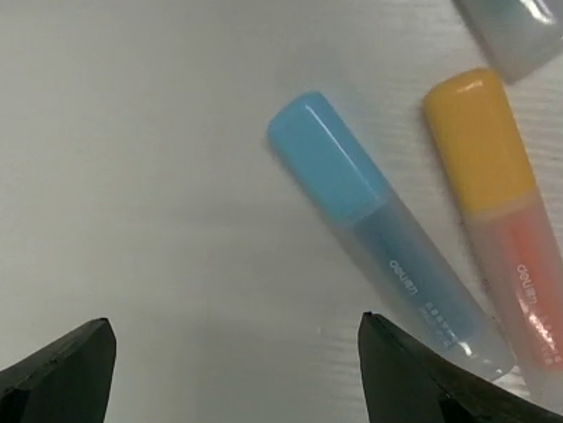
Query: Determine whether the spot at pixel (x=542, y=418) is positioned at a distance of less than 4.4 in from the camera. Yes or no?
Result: Yes.
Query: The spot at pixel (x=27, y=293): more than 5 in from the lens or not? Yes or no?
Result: Yes.
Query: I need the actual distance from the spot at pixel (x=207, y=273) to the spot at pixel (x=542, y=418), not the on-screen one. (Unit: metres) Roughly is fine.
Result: About 0.16 m.
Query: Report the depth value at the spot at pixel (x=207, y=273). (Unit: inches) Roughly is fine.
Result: About 9 in.
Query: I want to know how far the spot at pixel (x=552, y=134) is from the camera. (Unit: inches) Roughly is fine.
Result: About 7 in.
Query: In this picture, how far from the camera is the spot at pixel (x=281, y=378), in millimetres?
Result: About 221 mm.
